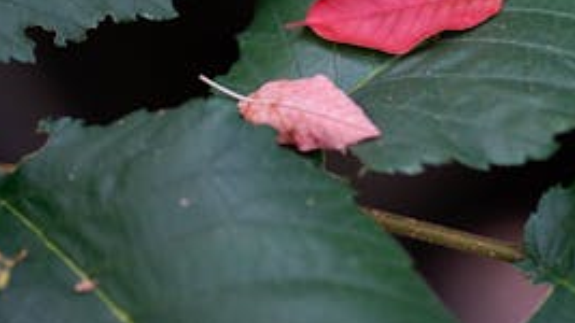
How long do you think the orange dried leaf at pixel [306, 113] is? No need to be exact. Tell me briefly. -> close to 3 cm
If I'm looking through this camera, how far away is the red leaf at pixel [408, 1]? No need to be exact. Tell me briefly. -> Looks like 31 cm.
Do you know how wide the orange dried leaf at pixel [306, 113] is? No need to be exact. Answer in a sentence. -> My estimate is 1 cm.
